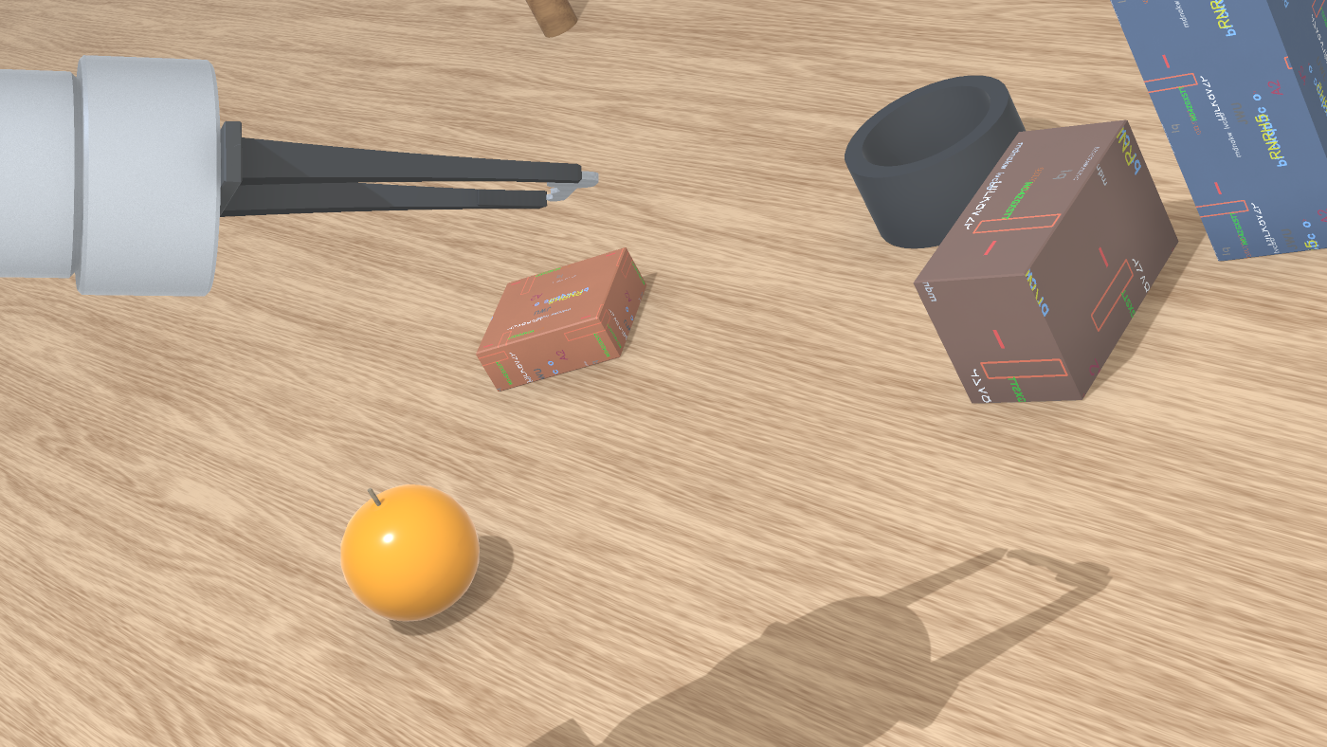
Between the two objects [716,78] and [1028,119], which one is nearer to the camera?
[1028,119]

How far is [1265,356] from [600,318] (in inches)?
16.24

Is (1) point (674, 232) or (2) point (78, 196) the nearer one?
(2) point (78, 196)

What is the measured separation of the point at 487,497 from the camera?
1.378 meters

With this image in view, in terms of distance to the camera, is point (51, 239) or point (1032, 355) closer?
point (51, 239)

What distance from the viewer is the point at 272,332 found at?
1.691 meters

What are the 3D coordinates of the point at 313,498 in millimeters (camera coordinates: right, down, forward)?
(-203, 72, 1470)

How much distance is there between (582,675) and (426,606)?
0.115 metres

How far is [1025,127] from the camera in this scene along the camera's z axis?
144.4cm

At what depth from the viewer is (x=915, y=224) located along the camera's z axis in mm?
1375

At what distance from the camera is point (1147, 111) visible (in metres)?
1.395

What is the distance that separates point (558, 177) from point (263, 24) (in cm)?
139.5

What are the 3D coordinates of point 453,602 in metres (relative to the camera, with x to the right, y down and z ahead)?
(-0.107, 0.116, 1.289)

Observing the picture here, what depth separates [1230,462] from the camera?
1.106m

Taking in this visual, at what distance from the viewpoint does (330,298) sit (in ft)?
5.555

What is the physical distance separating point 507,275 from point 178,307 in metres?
0.320

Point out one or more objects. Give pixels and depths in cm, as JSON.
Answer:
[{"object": "box", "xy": [562, 319], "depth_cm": 144.3}]

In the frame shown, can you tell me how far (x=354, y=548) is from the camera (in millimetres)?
1275
